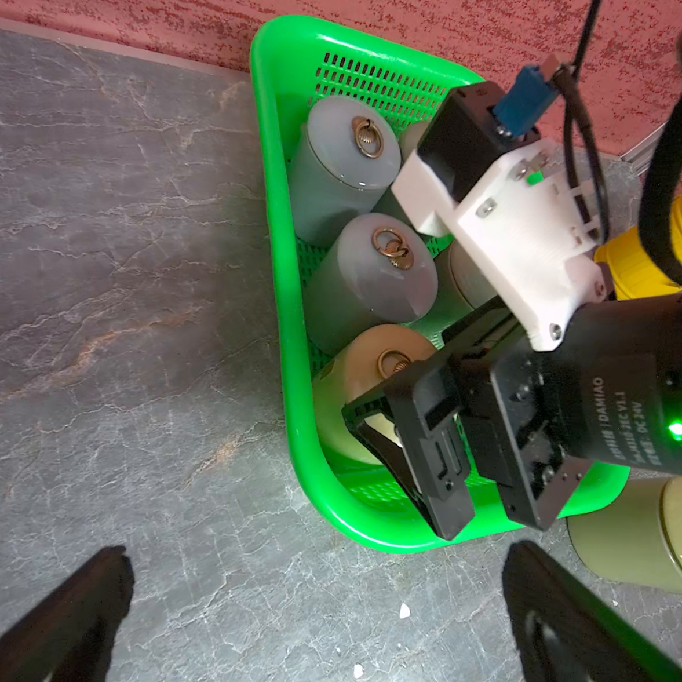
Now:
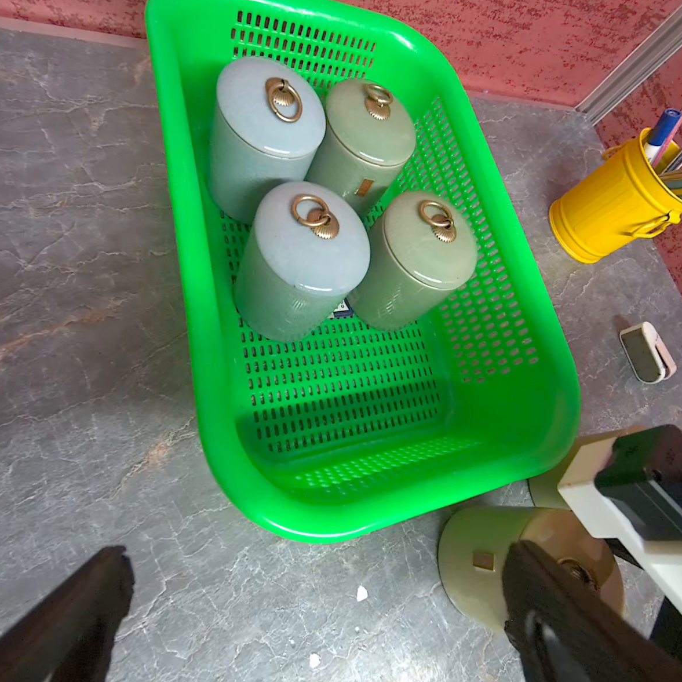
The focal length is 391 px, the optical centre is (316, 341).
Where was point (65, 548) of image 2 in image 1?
[139, 533]
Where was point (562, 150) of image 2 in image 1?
[608, 198]
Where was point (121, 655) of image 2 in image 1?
[184, 642]
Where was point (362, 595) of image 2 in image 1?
[405, 613]
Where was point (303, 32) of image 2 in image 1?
[381, 74]
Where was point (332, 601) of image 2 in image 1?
[377, 614]
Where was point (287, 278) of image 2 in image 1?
[364, 301]
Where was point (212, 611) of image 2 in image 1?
[266, 610]
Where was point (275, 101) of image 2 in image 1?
[360, 138]
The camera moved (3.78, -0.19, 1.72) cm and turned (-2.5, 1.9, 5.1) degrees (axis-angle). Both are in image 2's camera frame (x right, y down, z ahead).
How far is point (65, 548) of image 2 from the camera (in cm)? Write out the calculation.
Match in image 1: (139, 533)
Lens distortion: small, but non-square pixels can throw off triangulation
Estimated depth ≈ 22.7 cm
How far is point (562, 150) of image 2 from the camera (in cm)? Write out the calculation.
Match in image 1: (608, 198)
Lens distortion: small, but non-square pixels can throw off triangulation
Estimated depth ≈ 58.1 cm
